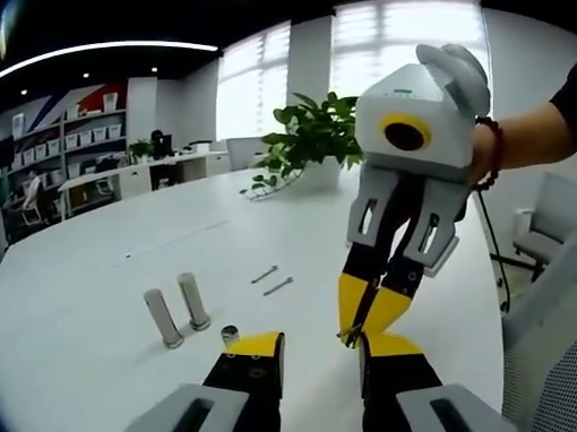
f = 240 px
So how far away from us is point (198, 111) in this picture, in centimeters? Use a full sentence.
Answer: From the lens, point (198, 111) is about 480.5 centimeters away.
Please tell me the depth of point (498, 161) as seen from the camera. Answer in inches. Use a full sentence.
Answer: The distance from the camera to point (498, 161) is 6.1 inches.
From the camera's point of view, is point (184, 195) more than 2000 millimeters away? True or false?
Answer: false
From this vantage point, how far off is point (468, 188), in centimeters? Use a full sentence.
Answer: The estimated depth of point (468, 188) from the camera is 12.2 centimeters.
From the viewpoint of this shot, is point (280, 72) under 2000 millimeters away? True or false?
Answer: false
